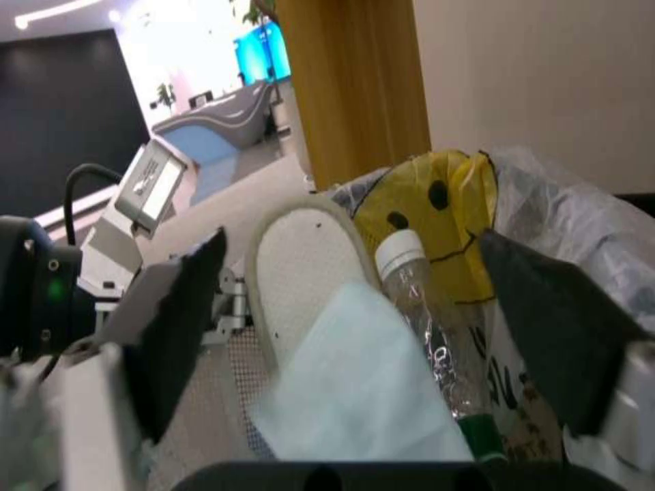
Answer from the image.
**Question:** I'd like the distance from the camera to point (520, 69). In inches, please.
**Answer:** about 34.3 in

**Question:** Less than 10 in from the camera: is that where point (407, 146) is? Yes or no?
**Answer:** no

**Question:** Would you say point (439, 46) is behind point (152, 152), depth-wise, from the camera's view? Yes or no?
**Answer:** yes

